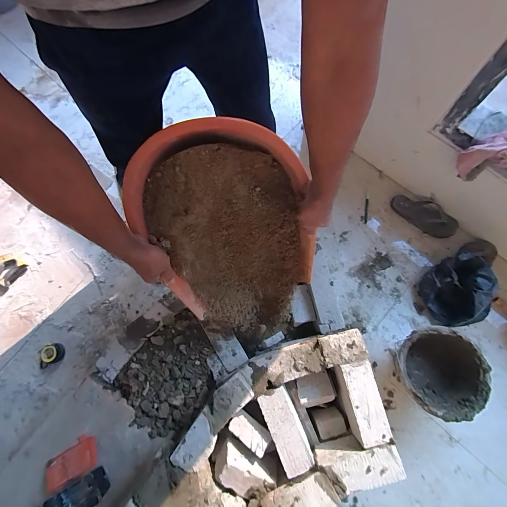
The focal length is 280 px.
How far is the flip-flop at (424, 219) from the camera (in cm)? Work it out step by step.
Opposite edges: (397, 195), (454, 234)
True span ≈ 27.9 cm
Span in the image = √((454 − 397)² + (234 − 195)²) = 69 px
Depth = focal length × true span ÷ span in the image = 280 × 27.9 ÷ 69 = 113.2 cm
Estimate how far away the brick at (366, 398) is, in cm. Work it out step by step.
Opposite edges: (348, 364), (374, 447)
True span ≈ 22.6 cm
Span in the image = √((374 − 348)² + (447 − 364)²) = 87 px
Depth = focal length × true span ÷ span in the image = 280 × 22.6 ÷ 87 = 72.7 cm
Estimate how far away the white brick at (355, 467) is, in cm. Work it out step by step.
Opposite edges: (319, 467), (402, 464)
True span ≈ 20.2 cm
Span in the image = √((402 − 319)² + (467 − 464)²) = 83 px
Depth = focal length × true span ÷ span in the image = 280 × 20.2 ÷ 83 = 68.1 cm
